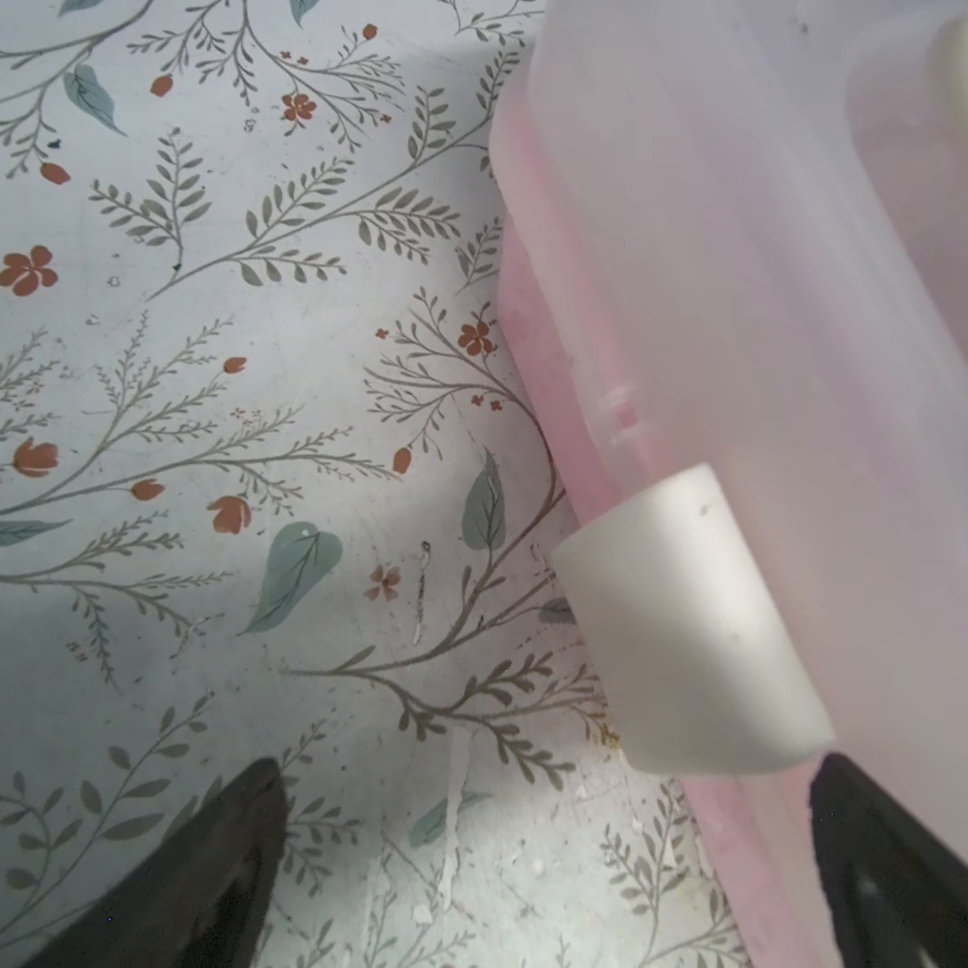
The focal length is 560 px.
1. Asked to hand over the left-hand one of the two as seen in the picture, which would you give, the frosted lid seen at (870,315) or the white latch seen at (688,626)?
the white latch
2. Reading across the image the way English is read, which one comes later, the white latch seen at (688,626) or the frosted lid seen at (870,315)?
the frosted lid
